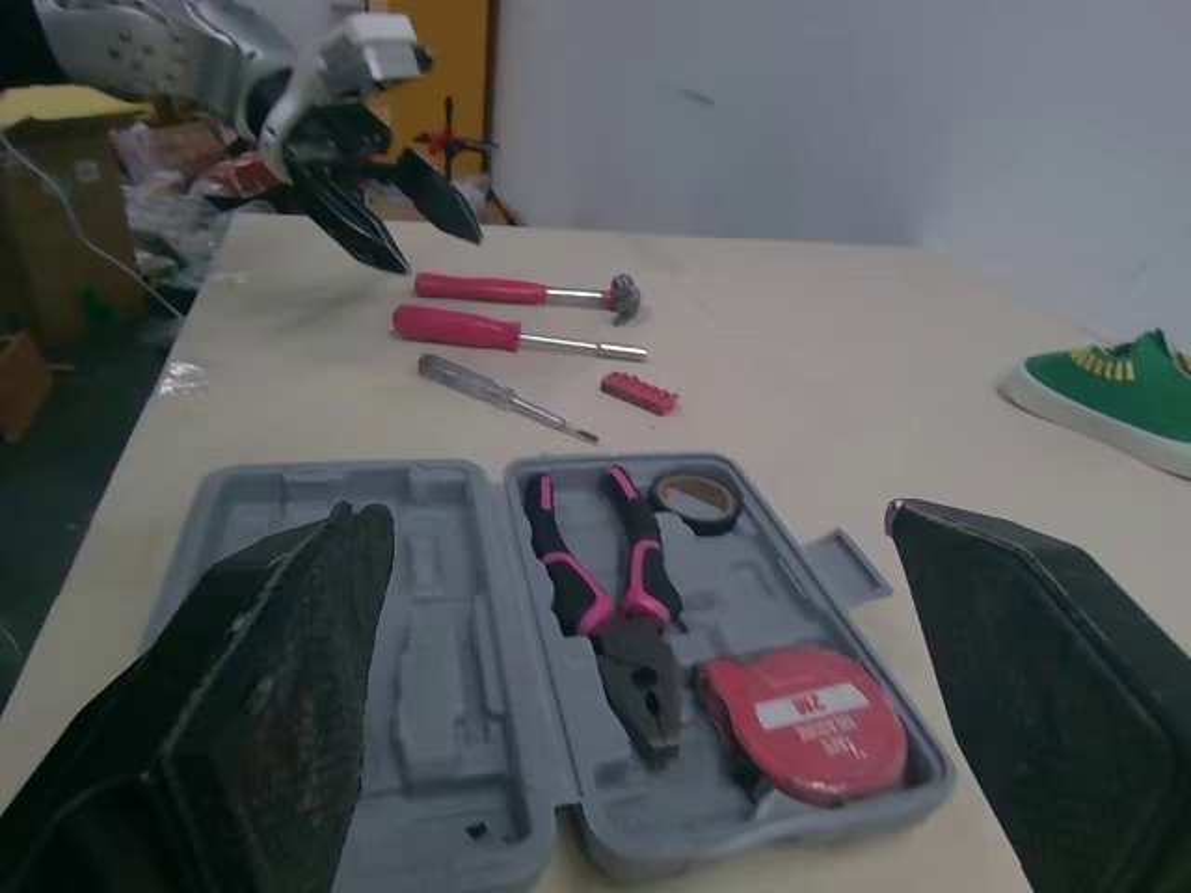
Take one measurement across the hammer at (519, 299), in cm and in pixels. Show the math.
Actual size ~ 15.4 cm
Edges: (443, 299), (641, 299)
Size in the image = 641 - 443 = 198 px
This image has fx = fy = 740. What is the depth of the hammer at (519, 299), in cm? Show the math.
Depth = focal length * actual size / size in the image = 740 * 15.4 / 198 = 57.6 cm
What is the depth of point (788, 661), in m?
0.259
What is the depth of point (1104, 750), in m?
0.061
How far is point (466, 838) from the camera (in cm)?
20.3
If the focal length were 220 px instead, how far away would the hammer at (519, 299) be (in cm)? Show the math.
Depth = focal length * actual size / size in the image = 220 * 15.4 / 198 = 17.1 cm
